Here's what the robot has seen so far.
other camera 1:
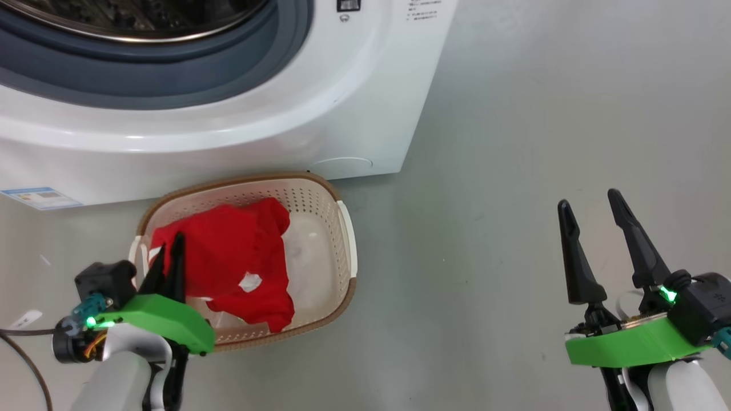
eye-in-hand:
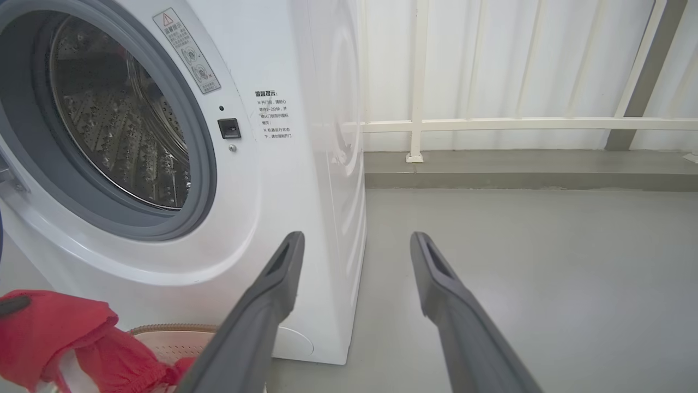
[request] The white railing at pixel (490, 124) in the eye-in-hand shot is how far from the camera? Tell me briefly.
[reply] Roughly 1.112 meters.
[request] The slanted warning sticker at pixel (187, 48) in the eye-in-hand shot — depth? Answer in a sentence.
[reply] It's roughly 0.264 meters from the lens.
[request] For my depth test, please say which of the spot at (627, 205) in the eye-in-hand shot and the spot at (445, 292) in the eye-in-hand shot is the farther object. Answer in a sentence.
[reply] The spot at (627, 205) in the eye-in-hand shot is the farther one.
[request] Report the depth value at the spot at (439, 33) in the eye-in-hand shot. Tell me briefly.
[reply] Around 1.051 meters.
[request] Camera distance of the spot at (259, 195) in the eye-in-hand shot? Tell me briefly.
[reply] Roughly 0.330 meters from the viewpoint.
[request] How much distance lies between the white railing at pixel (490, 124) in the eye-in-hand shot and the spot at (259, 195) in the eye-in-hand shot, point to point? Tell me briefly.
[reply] Looks like 1.113 meters.
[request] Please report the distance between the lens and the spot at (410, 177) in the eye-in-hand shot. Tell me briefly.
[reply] 1.141 meters from the camera.
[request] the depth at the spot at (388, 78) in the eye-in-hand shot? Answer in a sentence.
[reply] Its depth is about 1.149 meters.
